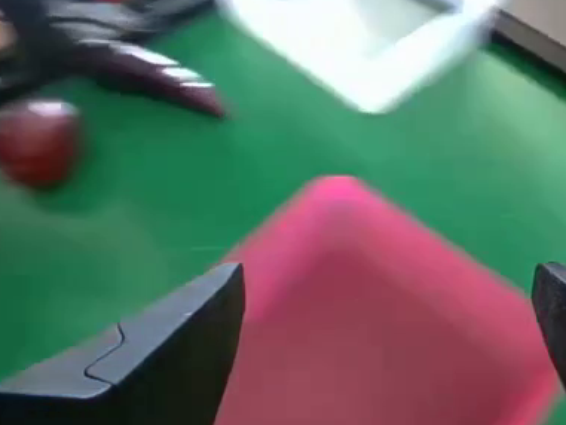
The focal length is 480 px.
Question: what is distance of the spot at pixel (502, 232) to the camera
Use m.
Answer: Maybe 0.363m.

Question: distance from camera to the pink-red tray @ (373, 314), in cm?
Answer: Looks like 33.9cm.

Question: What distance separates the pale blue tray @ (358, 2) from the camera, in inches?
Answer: Roughly 22.0in.

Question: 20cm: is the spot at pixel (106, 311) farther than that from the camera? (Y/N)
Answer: Y

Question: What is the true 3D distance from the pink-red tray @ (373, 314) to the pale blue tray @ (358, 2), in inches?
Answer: It comes to 15.3in.

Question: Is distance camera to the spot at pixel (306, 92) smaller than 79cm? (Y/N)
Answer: Y

